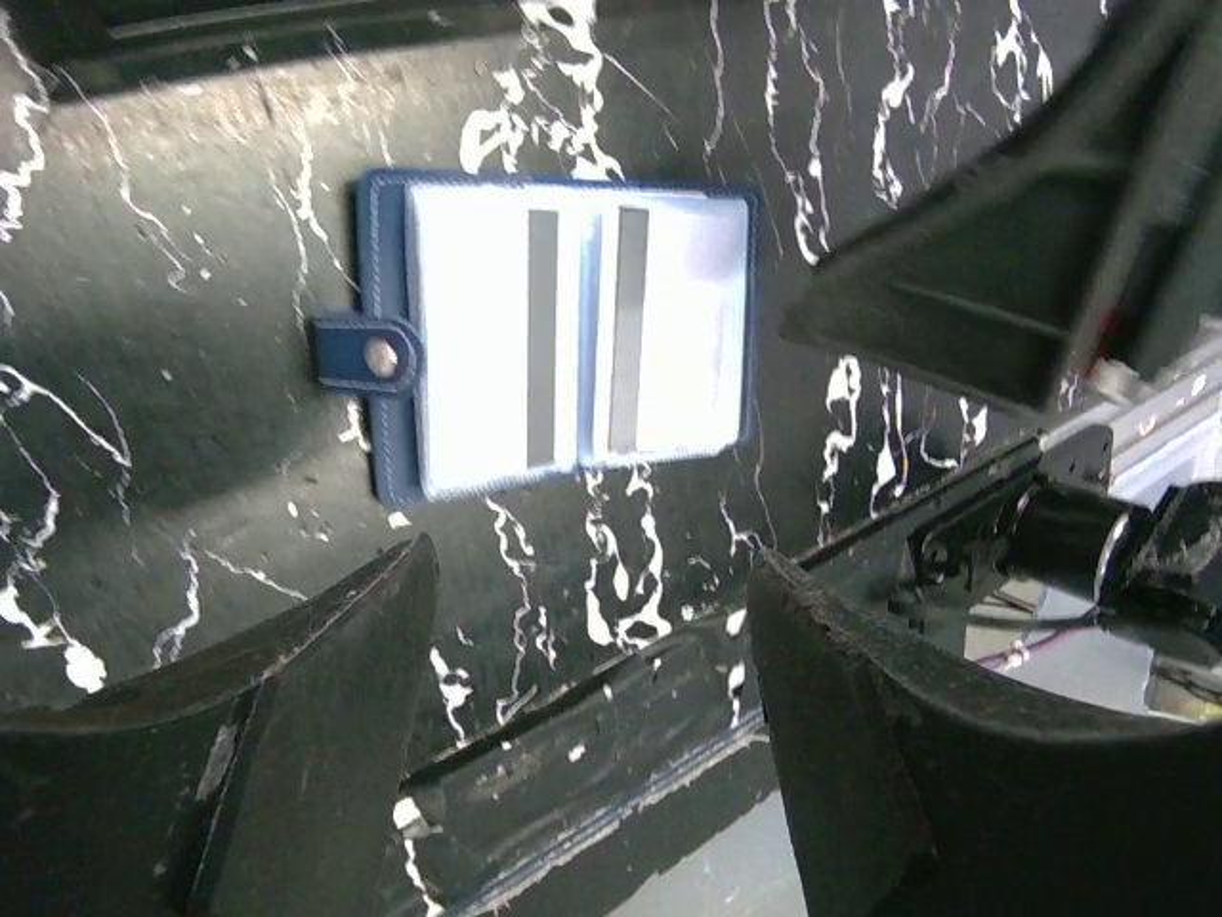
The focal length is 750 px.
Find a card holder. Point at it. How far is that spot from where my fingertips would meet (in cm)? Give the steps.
Where the fingertips would meet: pixel (588, 559), depth ≈ 14.9 cm
Card holder: pixel (562, 319), depth ≈ 25.2 cm
Forward = object depth − fingertip depth = 25.2 − 14.9 = 10.3 cm
Right of the fingertips ≈ -1.0 cm
Down from the fingertips ≈ -6.7 cm
Distance = √(forward² + right² + down²) = √(10.3² + (-1.0)² + (-6.7)²) = 12.3 cm
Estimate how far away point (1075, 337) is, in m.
0.19
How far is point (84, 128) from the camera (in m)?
0.18
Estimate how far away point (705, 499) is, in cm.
32.2
